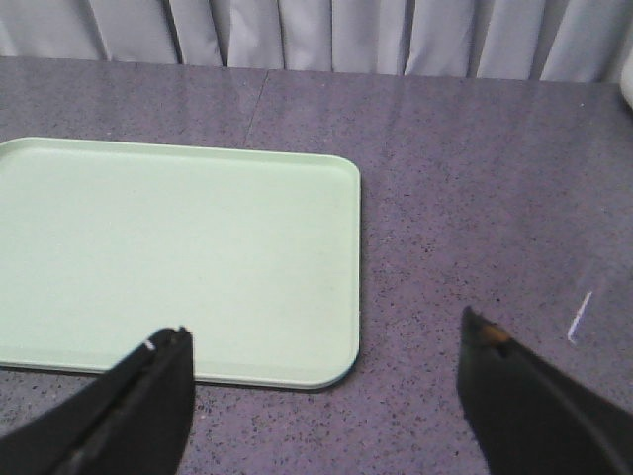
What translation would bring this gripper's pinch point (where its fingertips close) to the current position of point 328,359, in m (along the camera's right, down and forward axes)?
(0.008, 0.059, 0.214)

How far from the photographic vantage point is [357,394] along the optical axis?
1.036ft

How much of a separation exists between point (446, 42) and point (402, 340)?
0.474 metres

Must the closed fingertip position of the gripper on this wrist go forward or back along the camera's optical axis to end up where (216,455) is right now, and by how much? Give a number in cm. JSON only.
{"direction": "forward", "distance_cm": 16.9}

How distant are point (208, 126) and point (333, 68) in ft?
0.746

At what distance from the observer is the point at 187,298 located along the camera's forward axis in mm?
371

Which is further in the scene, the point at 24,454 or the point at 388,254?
the point at 388,254

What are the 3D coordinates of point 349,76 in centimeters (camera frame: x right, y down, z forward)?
(5.1, -21.0, 68.6)

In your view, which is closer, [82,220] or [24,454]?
[24,454]

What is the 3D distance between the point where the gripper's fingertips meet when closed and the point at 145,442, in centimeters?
4.3

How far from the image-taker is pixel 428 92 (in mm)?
652

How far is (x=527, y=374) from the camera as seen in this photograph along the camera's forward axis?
0.086 metres

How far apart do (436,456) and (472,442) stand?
2.4 centimetres

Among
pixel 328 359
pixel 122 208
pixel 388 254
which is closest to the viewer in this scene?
pixel 328 359

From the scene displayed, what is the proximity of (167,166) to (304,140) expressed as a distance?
15.4 cm

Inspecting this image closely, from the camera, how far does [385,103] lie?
0.628 metres

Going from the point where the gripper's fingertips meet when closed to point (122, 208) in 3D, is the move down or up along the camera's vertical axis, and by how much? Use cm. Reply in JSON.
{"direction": "up", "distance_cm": 4.8}

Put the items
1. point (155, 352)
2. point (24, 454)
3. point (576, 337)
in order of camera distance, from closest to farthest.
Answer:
point (24, 454) < point (155, 352) < point (576, 337)

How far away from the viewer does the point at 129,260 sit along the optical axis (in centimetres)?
39.8

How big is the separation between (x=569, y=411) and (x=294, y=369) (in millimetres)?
265

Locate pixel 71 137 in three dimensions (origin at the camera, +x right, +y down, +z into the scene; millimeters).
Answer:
(-271, -100, 552)

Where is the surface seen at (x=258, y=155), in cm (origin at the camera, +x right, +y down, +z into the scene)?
(-5.7, -7.3, 50.8)

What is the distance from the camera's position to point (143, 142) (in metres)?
0.544

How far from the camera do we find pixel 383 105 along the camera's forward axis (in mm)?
623

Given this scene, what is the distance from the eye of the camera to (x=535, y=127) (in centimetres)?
58.4

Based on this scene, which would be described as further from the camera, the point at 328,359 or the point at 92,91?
the point at 92,91

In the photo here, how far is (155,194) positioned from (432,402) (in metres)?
0.305
